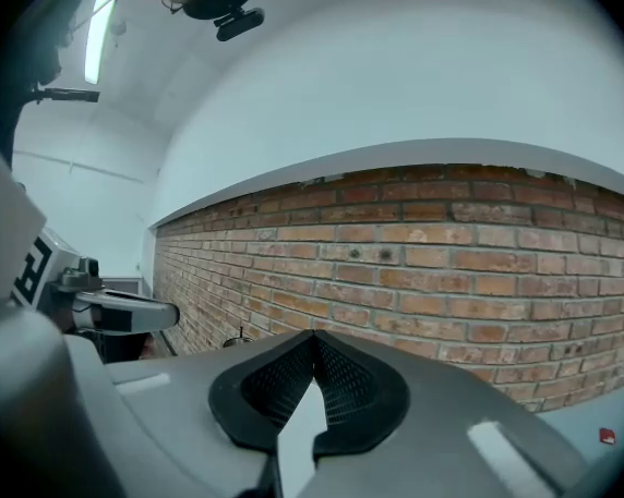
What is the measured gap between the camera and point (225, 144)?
65.2 centimetres

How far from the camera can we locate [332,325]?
454mm

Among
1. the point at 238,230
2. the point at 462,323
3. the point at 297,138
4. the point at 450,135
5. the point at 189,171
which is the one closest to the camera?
the point at 450,135

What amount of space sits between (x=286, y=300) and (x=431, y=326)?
444 millimetres

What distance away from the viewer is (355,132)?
326 millimetres

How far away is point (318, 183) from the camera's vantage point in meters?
0.530

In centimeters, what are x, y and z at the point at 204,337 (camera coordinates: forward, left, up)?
(85.9, 68.4, -55.4)

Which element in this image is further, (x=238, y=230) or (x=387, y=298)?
(x=238, y=230)

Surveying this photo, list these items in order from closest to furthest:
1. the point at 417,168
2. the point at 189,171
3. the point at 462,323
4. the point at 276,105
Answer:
the point at 462,323 → the point at 417,168 → the point at 276,105 → the point at 189,171

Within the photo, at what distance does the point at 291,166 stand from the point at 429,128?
33.9cm

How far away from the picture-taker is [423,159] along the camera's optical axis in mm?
309

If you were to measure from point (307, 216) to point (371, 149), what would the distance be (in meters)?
0.288

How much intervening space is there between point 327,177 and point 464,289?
499 mm

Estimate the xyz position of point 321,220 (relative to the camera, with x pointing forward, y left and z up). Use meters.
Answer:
(0.510, -0.029, 0.089)

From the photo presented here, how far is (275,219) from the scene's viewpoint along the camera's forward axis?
617 millimetres

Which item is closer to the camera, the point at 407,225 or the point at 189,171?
the point at 407,225

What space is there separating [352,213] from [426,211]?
0.196m

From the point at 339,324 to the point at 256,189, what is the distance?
55.8 cm

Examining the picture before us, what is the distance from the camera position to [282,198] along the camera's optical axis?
610mm

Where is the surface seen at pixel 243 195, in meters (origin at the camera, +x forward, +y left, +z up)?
(0.744, 0.328, 0.258)

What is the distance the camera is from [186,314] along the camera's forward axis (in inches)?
40.99

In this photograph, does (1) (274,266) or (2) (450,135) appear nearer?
(2) (450,135)

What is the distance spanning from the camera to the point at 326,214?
50.4 centimetres
